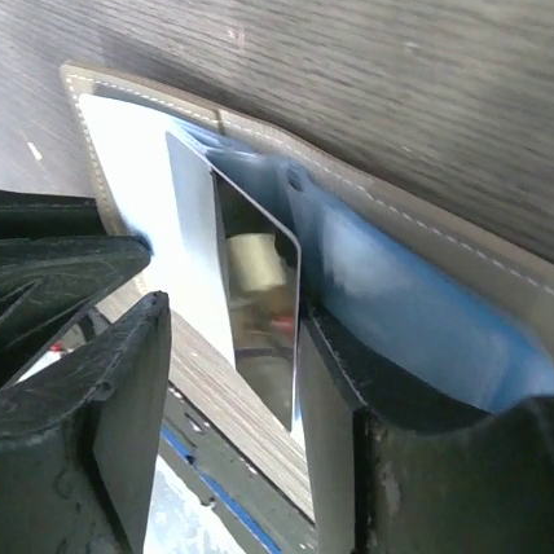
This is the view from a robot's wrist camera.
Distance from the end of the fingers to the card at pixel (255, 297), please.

That's about 0.7 centimetres.

